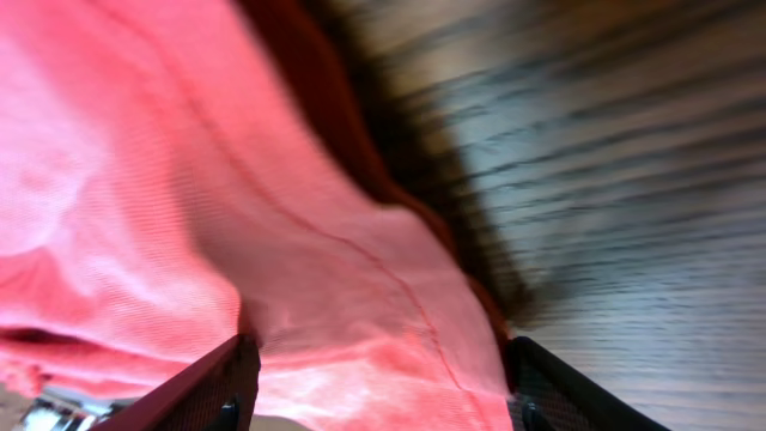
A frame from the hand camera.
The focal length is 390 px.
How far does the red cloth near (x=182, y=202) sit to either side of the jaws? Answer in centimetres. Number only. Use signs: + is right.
-4.1
